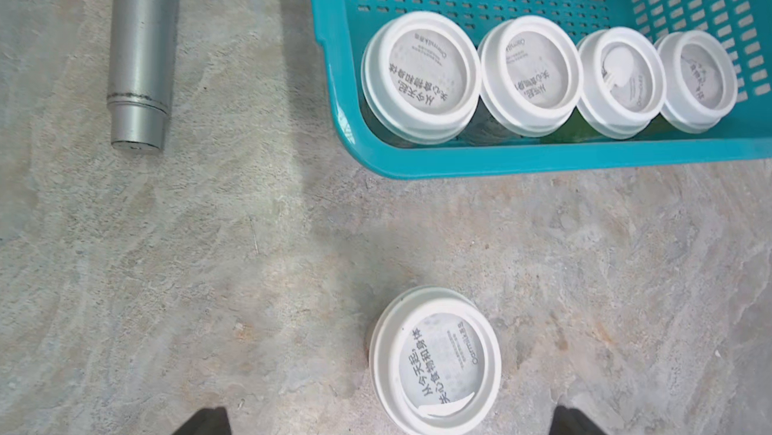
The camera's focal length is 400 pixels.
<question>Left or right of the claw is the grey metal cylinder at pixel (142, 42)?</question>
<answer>Left.</answer>
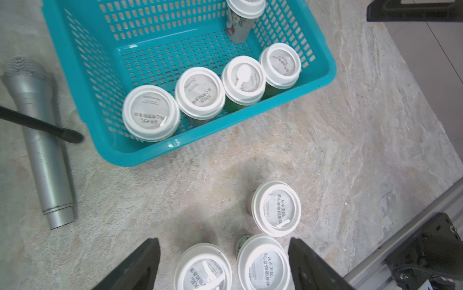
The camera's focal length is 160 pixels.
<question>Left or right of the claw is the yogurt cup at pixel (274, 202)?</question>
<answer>Right.</answer>
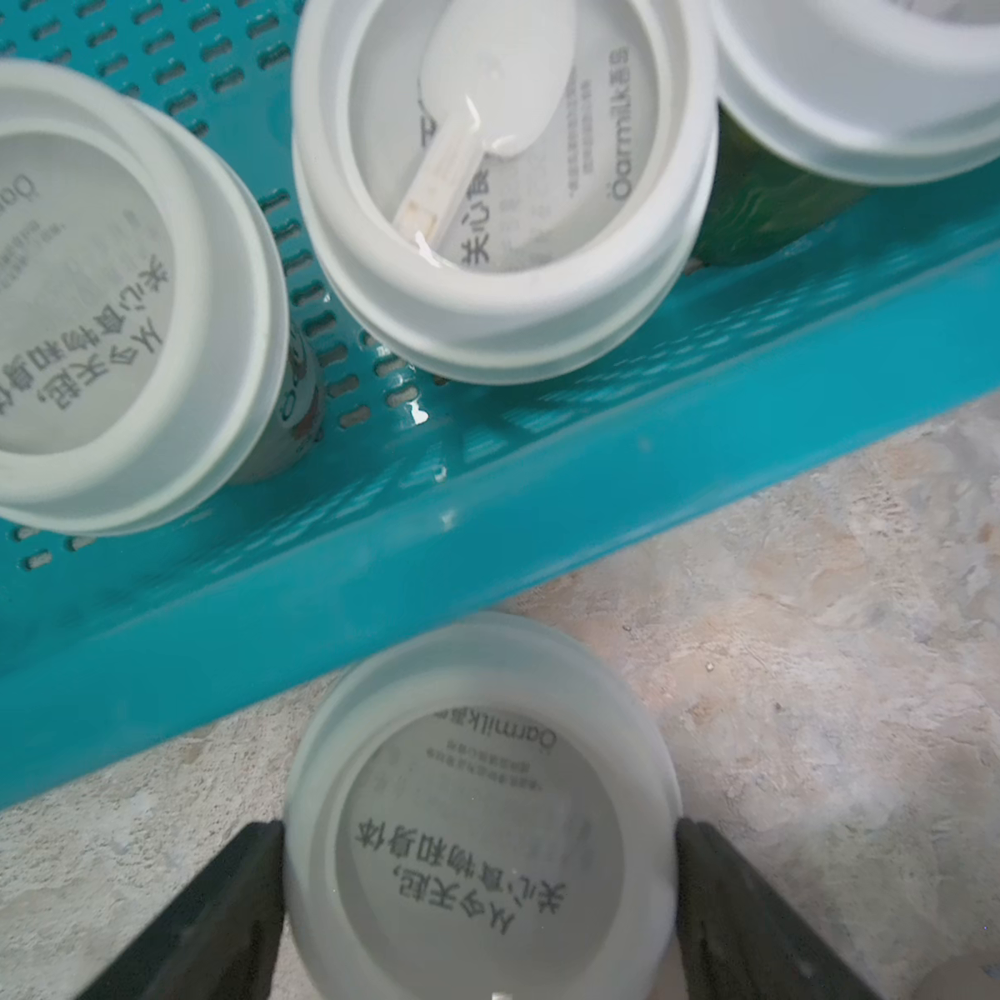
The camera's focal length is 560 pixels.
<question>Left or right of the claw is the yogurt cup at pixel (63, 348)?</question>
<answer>Left.</answer>
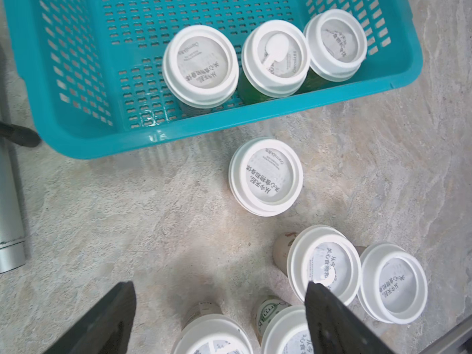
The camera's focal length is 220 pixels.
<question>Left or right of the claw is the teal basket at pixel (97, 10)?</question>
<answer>Left.</answer>
